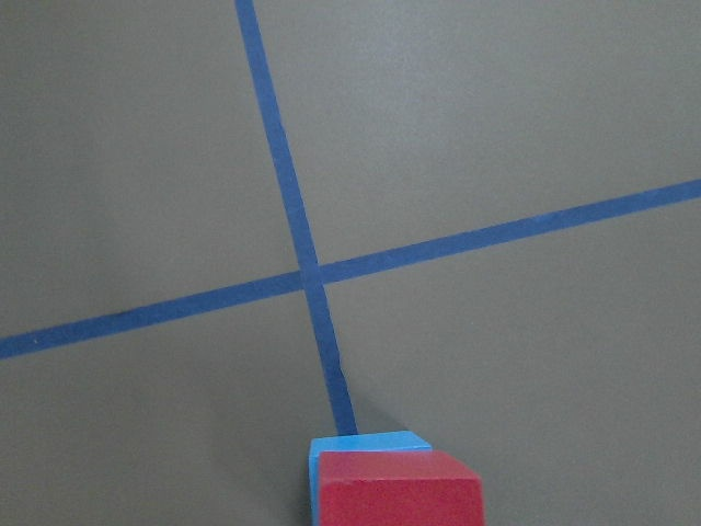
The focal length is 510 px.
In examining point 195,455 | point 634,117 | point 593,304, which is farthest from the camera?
point 634,117

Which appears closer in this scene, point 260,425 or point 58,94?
point 260,425

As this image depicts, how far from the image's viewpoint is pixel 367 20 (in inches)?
11.25

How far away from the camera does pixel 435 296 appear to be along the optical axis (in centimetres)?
25.9

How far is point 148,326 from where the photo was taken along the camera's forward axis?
249mm

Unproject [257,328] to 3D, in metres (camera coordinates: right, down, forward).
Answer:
(-0.046, 0.031, 0.252)

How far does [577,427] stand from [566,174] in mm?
132

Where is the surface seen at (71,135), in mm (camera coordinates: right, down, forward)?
(-145, -68, 265)

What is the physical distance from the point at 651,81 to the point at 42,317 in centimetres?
34.9

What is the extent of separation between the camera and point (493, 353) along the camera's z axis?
0.839 ft

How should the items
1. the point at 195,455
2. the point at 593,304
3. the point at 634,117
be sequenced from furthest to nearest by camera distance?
1. the point at 634,117
2. the point at 593,304
3. the point at 195,455

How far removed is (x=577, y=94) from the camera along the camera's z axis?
0.284m

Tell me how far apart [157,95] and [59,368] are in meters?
0.147

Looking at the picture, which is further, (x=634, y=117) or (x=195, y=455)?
(x=634, y=117)

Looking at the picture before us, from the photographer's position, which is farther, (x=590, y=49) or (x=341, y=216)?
(x=590, y=49)

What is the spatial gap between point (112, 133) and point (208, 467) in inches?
6.94

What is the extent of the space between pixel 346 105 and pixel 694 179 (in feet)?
0.642

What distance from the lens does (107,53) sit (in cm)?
27.4

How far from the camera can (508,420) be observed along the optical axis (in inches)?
9.85

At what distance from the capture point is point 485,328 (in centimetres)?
25.8

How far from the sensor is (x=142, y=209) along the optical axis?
0.260 m

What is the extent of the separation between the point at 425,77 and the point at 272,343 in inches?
6.55

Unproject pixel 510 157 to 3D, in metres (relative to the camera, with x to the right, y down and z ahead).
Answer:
(0.087, -0.058, 0.275)
